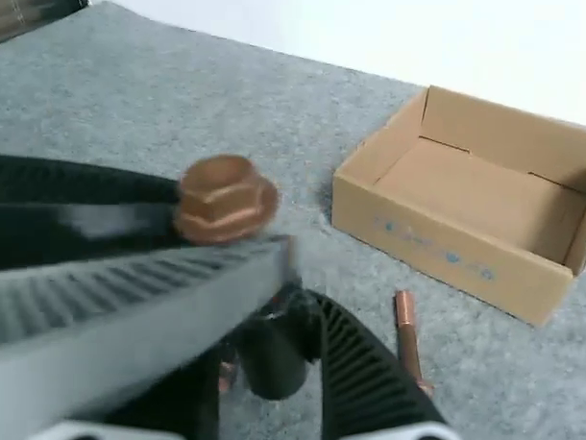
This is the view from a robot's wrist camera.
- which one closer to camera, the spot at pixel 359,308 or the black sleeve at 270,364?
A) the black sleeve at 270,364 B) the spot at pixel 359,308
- A)
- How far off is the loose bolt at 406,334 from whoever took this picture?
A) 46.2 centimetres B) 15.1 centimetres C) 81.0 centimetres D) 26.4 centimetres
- D)
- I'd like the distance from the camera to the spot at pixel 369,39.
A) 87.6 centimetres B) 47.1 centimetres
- B)
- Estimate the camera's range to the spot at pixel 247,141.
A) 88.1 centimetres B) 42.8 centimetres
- B)
